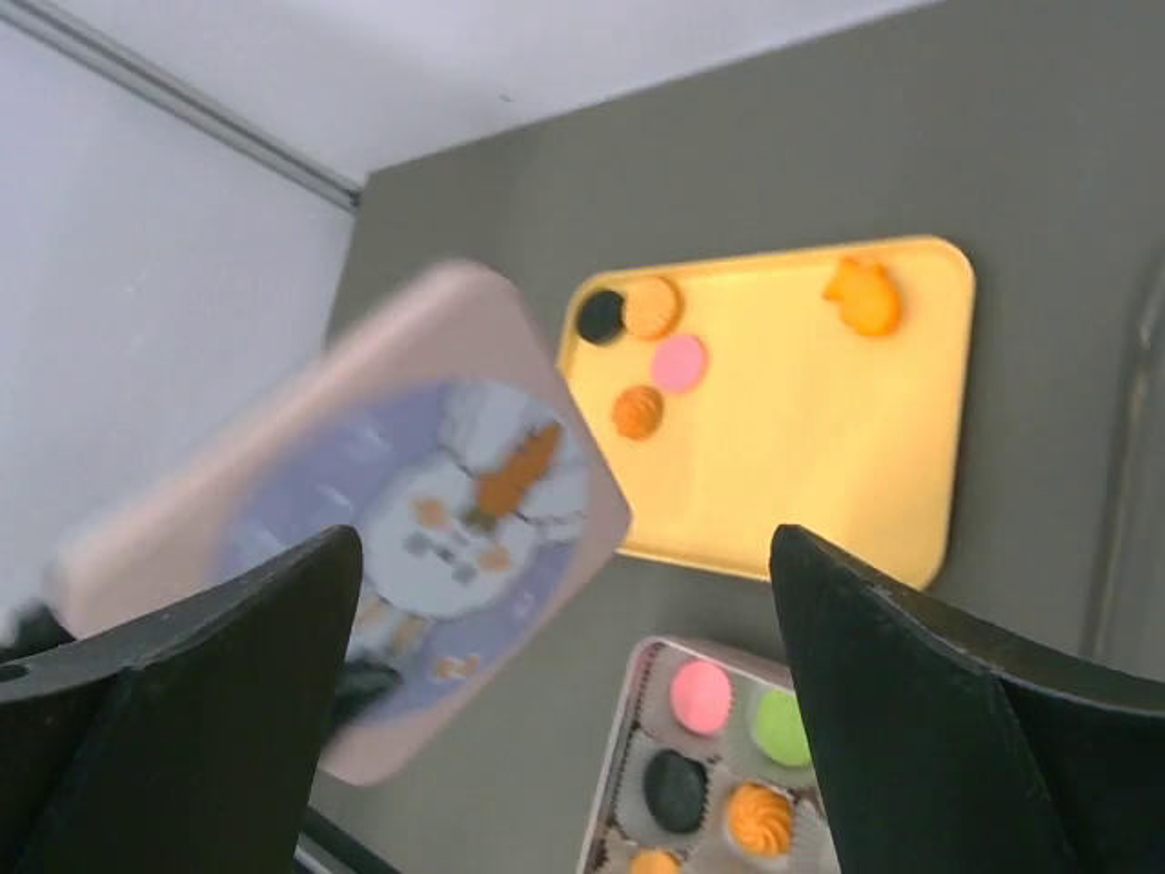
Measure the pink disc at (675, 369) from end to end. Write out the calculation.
Actual size ≈ 4.4 cm
Edge pixels: (666, 390), (692, 337)
Size in the image = √((692 - 666)² + (390 - 337)²) = 59 px
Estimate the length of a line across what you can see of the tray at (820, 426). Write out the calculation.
Actual size ≈ 22.3 cm
Edge pixels: (754, 577), (769, 255)
Size in the image = √((769 - 754)² + (577 - 255)²) = 322 px
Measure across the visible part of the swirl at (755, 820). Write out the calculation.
Actual size ≈ 3.5 cm
Edge pixels: (729, 820), (790, 820)
Size in the image = 790 - 729 = 61 px
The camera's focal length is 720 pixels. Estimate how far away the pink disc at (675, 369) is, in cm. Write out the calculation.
Depth = focal length · actual size / size in the image = 720 · 4.4 / 59 = 53.7 cm
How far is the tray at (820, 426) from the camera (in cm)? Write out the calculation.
Depth = focal length · actual size / size in the image = 720 · 22.3 / 322 = 49.9 cm
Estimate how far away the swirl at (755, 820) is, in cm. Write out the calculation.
Depth = focal length · actual size / size in the image = 720 · 3.5 / 61 = 41.3 cm
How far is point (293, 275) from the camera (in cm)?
89.6
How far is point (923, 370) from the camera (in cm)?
42.4
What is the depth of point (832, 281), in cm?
45.4
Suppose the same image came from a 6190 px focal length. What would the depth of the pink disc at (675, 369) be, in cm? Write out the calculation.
Depth = focal length · actual size / size in the image = 6190 · 4.4 / 59 = 461.6 cm
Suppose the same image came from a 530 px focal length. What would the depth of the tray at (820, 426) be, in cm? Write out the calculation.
Depth = focal length · actual size / size in the image = 530 · 22.3 / 322 = 36.7 cm
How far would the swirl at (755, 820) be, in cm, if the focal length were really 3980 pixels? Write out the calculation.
Depth = focal length · actual size / size in the image = 3980 · 3.5 / 61 = 228.4 cm
